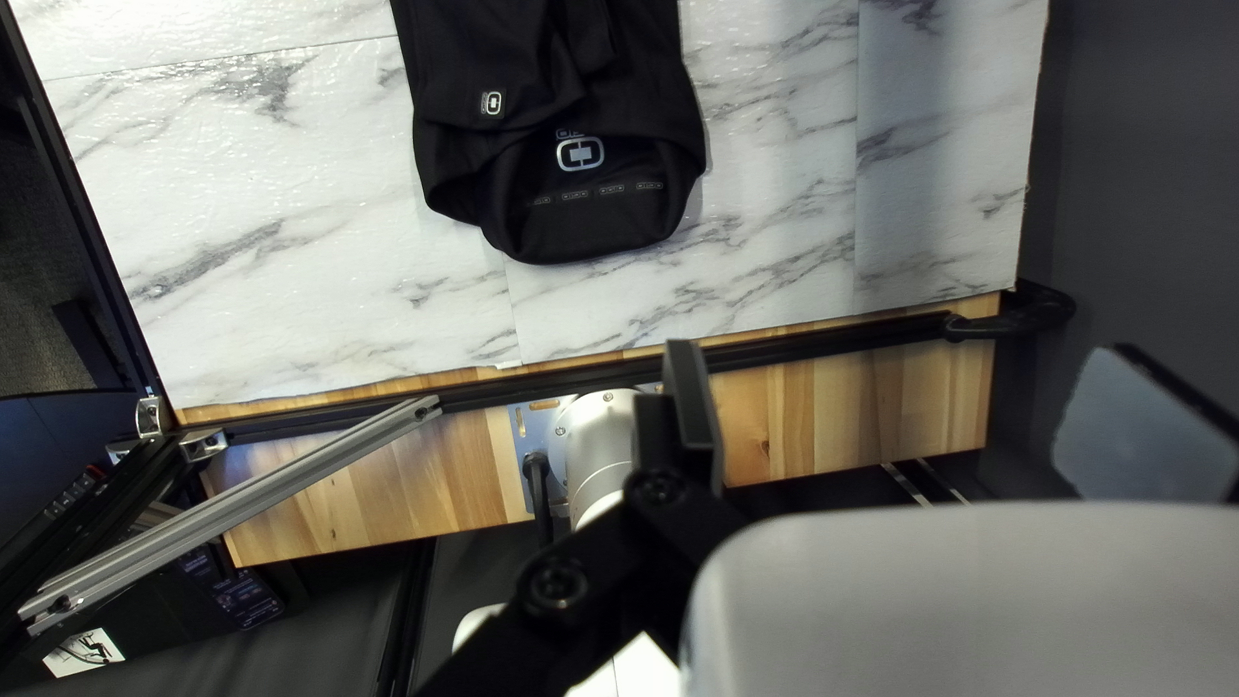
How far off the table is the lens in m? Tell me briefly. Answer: It's 0.565 metres up.
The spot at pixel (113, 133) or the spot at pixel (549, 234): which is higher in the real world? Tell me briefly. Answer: The spot at pixel (549, 234) is higher.
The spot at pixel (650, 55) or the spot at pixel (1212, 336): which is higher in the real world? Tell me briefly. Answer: It's the spot at pixel (1212, 336).
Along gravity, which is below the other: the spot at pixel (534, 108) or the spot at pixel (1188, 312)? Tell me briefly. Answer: The spot at pixel (534, 108) is lower.
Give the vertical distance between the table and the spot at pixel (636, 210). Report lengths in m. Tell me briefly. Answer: Its height is 0.024 metres.
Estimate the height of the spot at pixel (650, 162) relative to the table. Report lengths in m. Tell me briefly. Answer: It's 0.022 metres up.
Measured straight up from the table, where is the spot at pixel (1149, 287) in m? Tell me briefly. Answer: Its height is 0.093 metres.
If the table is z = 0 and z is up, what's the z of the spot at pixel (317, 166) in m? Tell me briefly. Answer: It's 0.000 metres up.
